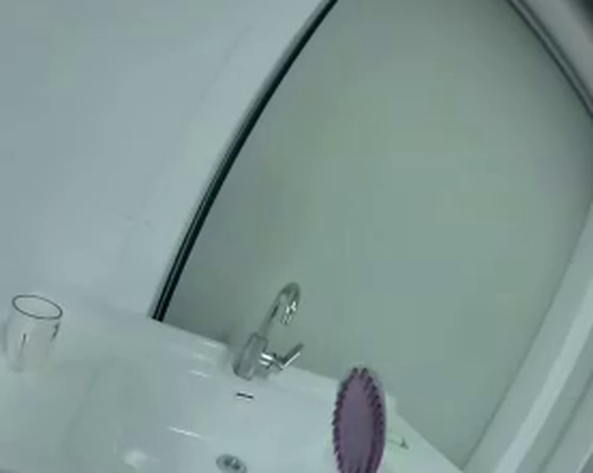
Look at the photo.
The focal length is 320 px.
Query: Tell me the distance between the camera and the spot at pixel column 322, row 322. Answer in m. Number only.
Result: 0.976
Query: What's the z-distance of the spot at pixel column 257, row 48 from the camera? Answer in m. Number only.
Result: 0.758
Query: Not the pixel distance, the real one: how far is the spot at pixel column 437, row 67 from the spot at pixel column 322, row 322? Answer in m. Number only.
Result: 0.964
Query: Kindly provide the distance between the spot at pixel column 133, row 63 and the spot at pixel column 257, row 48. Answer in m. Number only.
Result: 0.274
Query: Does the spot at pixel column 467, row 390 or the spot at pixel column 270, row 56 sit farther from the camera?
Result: spot at pixel column 467, row 390
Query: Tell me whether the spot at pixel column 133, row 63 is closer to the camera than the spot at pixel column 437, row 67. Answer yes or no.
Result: yes
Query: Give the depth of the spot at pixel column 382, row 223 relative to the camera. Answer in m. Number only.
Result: 1.019
